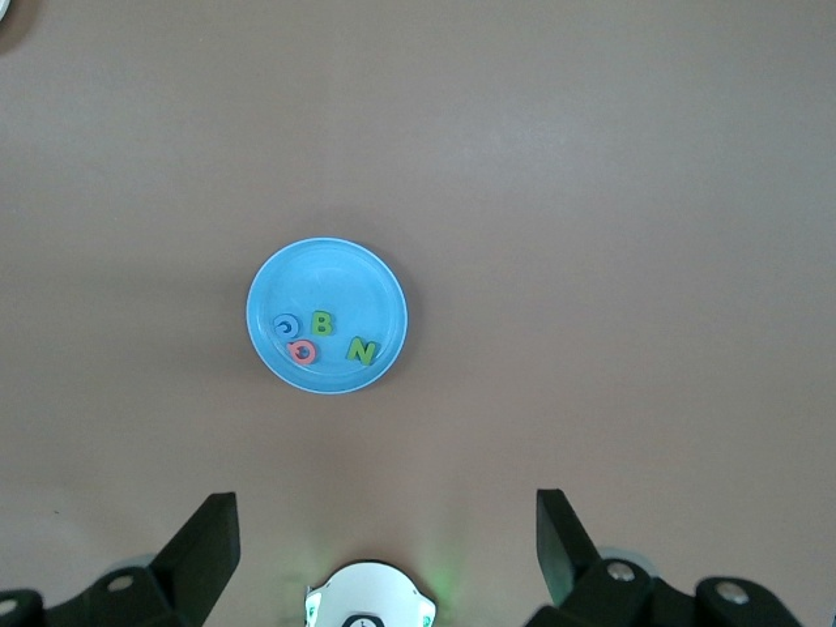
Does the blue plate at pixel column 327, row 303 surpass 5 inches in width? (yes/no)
yes
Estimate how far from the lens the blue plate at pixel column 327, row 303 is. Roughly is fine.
Estimated at 64 centimetres.
